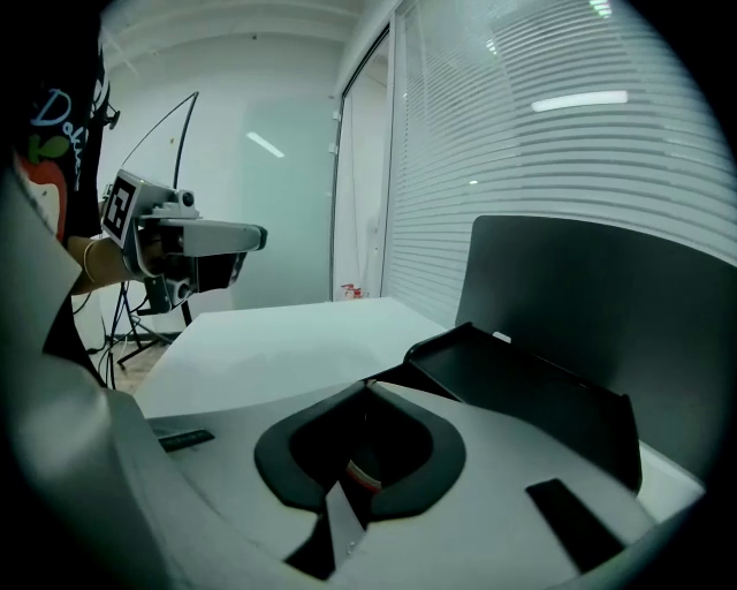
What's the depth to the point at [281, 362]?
Approximately 24 centimetres.

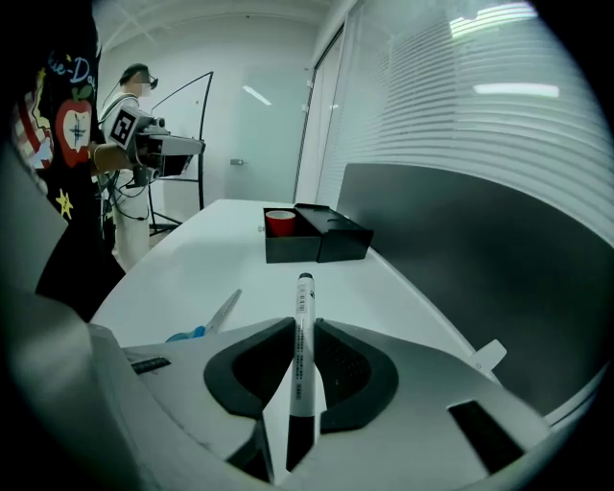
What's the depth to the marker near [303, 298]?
Approximately 12 centimetres.

